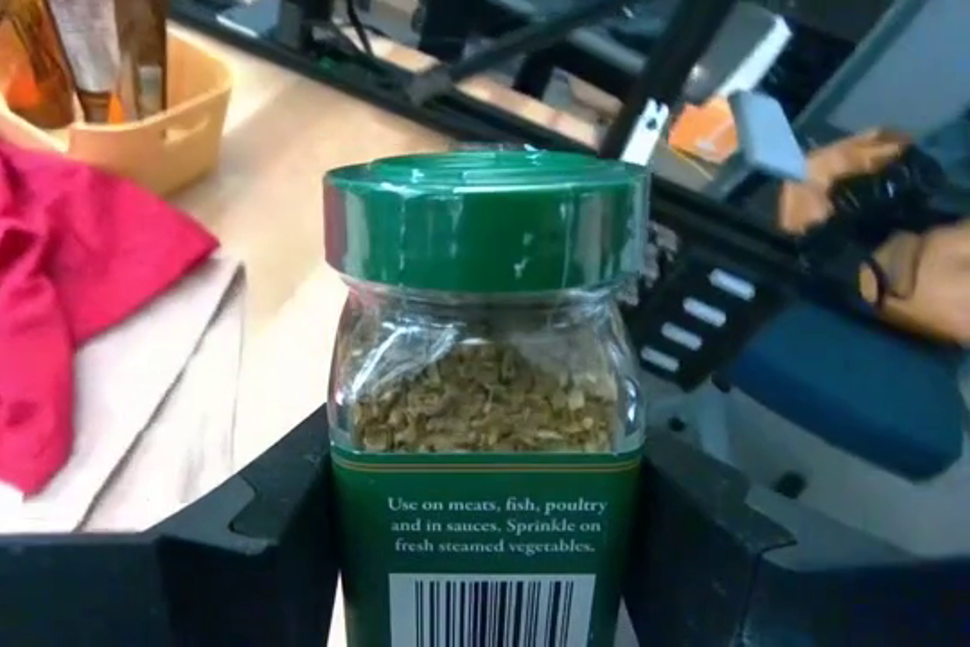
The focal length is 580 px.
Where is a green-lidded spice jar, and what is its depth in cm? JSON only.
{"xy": [485, 241], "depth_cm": 6.4}
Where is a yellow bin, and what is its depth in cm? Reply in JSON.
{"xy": [162, 150], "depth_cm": 40.4}
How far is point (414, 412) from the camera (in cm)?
7.3
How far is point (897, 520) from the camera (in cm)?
147.5
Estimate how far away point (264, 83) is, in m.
0.60
